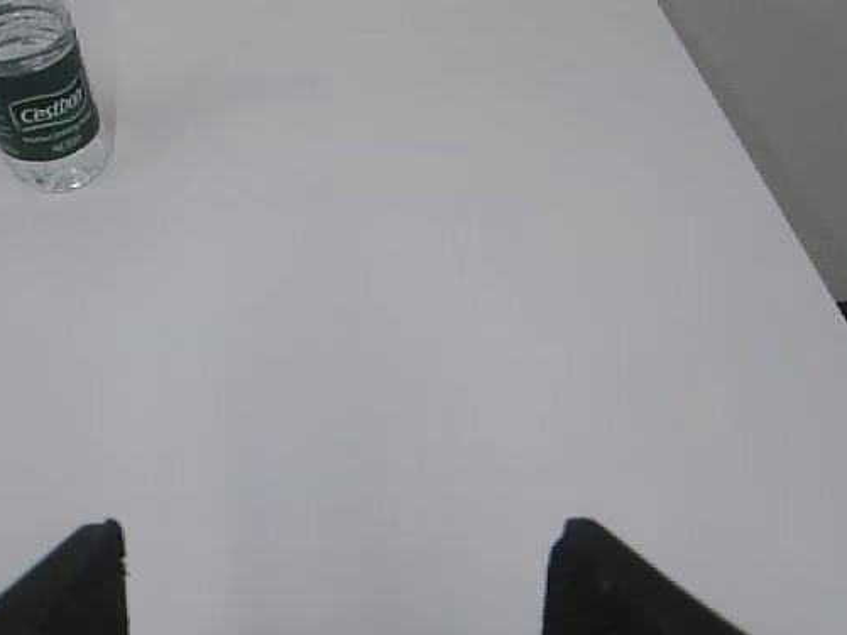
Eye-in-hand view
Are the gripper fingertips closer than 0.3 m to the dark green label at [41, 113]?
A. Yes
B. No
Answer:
B
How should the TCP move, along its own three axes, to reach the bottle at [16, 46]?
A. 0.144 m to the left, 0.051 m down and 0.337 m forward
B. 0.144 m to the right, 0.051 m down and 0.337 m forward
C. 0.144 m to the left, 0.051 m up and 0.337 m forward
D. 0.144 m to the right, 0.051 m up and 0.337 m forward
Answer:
C
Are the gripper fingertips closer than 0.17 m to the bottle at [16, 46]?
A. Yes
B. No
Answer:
B
